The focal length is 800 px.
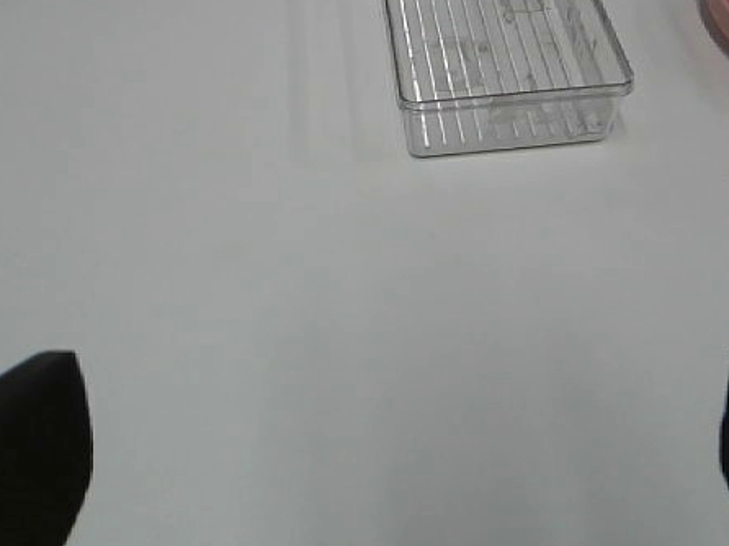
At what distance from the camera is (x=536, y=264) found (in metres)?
0.427

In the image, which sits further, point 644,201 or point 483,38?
point 483,38

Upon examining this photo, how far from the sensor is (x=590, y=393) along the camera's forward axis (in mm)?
383

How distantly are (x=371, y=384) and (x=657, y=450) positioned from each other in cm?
13.2

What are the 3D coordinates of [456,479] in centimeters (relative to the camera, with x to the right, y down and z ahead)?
(4.1, 9.0, 36.3)

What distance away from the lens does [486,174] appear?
46.5 cm

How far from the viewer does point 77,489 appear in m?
0.122

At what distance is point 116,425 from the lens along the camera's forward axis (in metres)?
0.388

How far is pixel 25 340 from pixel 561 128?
1.021ft

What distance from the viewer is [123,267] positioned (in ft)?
1.440

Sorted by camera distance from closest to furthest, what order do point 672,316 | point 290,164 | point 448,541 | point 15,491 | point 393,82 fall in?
point 15,491, point 448,541, point 672,316, point 290,164, point 393,82

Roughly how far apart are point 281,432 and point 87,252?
15.4cm

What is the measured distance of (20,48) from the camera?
545mm

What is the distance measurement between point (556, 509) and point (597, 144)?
0.222 m

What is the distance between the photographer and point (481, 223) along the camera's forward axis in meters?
0.445

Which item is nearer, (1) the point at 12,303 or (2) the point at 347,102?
(1) the point at 12,303

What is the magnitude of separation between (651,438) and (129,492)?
23.1cm

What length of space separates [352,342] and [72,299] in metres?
0.147

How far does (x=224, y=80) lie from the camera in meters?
0.520

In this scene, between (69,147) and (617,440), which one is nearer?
(617,440)

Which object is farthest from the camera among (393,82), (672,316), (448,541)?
(393,82)

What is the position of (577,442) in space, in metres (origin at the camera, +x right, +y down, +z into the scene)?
(0.096, 0.076, 0.370)

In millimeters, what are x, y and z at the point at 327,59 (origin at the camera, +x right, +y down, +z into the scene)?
(-25, -142, 529)
